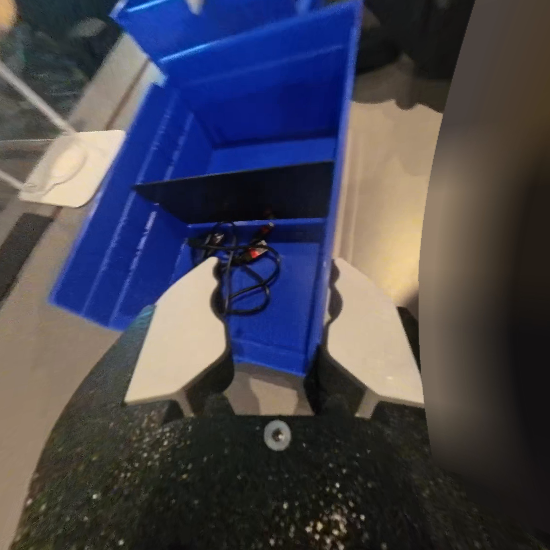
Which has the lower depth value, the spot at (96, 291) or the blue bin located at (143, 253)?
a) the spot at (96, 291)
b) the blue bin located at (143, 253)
a)
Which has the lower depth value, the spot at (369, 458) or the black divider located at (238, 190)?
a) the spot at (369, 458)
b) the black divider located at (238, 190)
a)
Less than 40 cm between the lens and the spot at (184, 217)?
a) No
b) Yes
b)
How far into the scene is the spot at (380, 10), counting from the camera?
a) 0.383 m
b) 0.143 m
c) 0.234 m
c)
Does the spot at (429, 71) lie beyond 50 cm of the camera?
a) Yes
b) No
b)
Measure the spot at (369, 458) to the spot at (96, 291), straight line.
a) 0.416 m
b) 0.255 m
b)
